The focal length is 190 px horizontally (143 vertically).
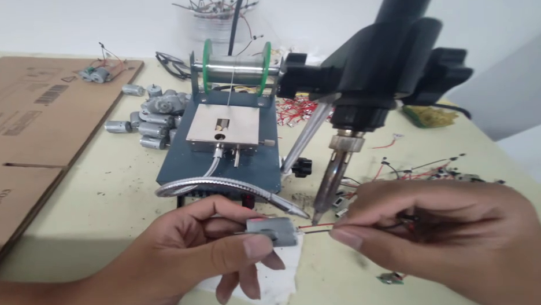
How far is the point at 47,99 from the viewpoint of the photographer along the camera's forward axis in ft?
0.826

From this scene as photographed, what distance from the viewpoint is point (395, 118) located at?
38.7 cm

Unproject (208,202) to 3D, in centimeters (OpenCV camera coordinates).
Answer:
(-4.9, 5.3, 14.1)

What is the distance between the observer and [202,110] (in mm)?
182

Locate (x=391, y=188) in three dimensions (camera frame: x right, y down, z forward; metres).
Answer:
(0.068, 0.028, 0.129)

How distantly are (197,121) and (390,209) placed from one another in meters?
0.164

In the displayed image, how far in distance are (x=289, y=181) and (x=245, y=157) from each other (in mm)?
97

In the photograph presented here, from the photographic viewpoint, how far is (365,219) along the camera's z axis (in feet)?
0.409

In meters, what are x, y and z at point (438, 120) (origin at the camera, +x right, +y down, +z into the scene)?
(0.255, -0.065, 0.374)

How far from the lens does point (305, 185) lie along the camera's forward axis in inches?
10.11

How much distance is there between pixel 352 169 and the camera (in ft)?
0.960

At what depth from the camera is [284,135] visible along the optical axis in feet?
1.029

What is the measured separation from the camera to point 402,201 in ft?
0.404

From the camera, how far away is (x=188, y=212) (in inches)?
5.19
